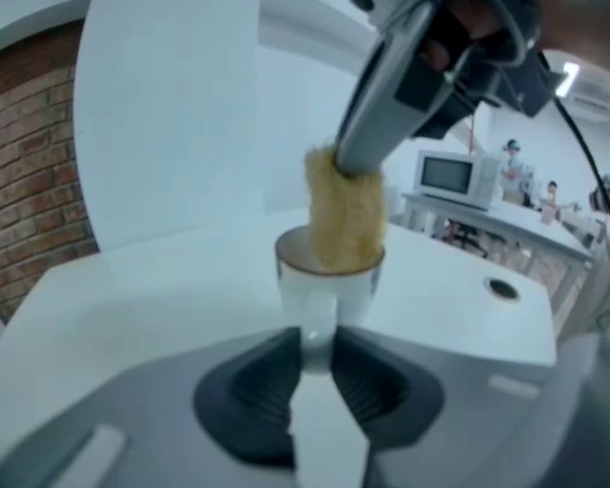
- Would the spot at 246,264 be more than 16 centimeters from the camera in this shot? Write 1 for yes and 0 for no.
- 1
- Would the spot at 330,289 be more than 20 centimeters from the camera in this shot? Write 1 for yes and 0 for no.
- 0
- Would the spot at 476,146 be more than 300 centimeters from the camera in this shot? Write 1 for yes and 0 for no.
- 0
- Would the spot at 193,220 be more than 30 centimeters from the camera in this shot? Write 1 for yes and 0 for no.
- 1
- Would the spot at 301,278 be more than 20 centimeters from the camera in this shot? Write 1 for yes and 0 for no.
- 0
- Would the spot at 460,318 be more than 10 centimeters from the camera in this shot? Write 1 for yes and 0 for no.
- 1
